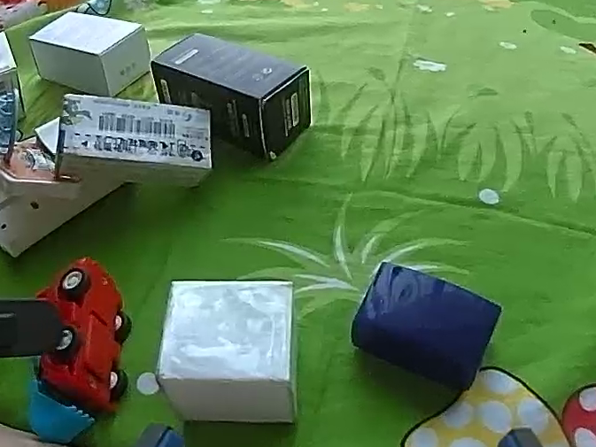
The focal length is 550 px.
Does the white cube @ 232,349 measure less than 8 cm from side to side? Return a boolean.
True
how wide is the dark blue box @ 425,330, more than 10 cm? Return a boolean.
False
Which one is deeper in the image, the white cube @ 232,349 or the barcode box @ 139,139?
The barcode box.
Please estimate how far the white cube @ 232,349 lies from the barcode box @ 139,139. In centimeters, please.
~11.7 cm
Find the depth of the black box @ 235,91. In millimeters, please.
247 mm from the camera.
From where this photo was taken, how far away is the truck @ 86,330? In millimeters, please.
Estimated at 180 mm.
